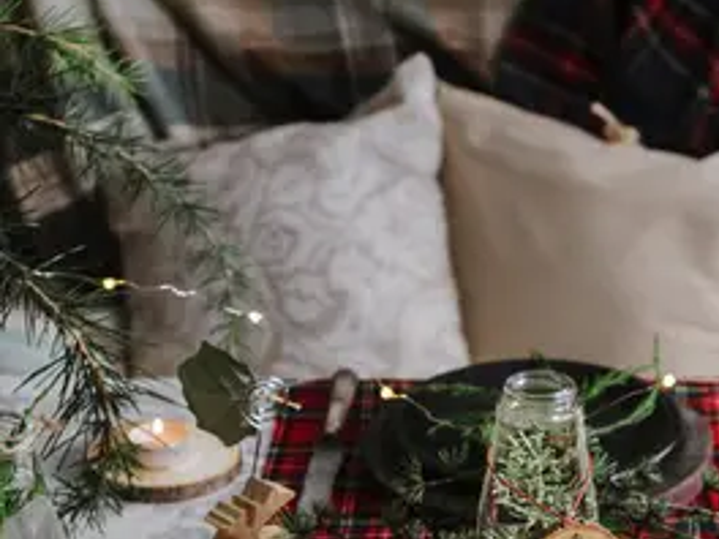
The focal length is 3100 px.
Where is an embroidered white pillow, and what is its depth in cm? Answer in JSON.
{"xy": [317, 246], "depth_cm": 307.9}
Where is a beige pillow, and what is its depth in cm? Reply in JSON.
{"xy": [611, 243], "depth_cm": 309.2}
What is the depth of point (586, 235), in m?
3.10
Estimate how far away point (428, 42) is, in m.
3.33
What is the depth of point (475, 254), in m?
3.17
